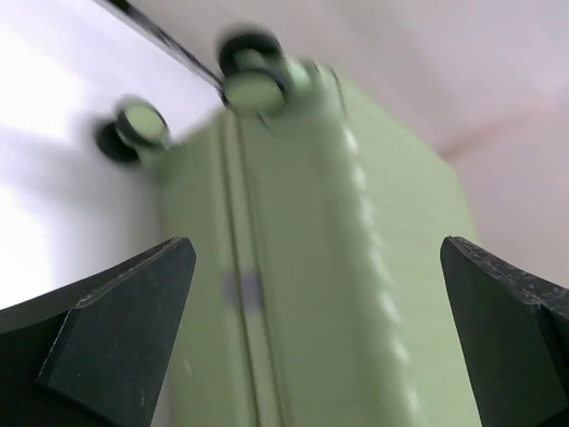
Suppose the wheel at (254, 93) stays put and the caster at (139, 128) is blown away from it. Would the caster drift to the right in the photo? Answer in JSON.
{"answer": "no"}
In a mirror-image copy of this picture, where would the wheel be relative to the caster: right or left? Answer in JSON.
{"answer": "left"}
